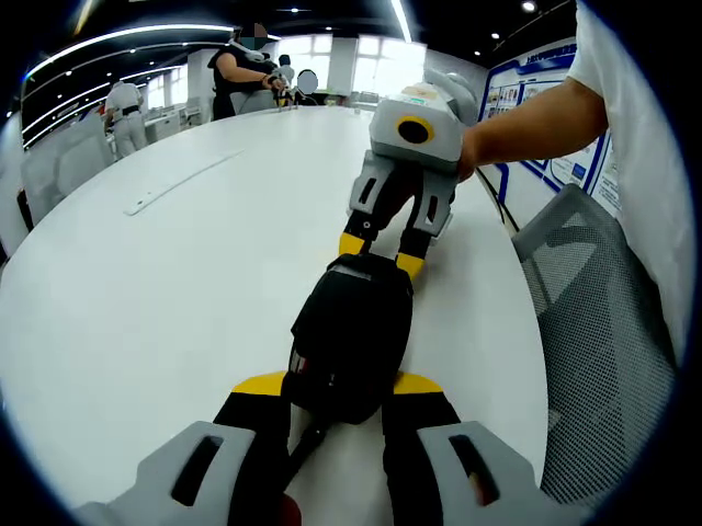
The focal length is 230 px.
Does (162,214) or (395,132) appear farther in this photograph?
(162,214)

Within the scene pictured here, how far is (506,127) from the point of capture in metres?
0.194

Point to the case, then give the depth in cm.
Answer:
(351,330), 8.1 cm

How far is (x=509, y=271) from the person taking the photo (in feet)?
0.852

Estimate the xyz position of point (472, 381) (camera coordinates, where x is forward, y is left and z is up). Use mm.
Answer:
(153, -104, -95)

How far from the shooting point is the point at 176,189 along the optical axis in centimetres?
32.2

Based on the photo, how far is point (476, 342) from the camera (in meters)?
0.181

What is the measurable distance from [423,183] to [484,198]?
0.363m

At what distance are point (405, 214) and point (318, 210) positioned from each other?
0.123 m

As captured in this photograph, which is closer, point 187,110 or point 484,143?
point 484,143

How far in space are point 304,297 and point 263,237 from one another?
3.75 inches

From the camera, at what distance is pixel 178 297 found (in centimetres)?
17.3

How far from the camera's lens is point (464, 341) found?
0.594ft

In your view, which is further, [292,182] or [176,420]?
[292,182]

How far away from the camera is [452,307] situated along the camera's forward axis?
0.680 ft

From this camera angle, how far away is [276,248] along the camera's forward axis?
23.6 cm

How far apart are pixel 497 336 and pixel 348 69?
585.5 cm

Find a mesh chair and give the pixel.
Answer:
(592, 330)

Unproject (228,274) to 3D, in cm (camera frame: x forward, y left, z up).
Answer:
(20.2, 11.2, -0.7)
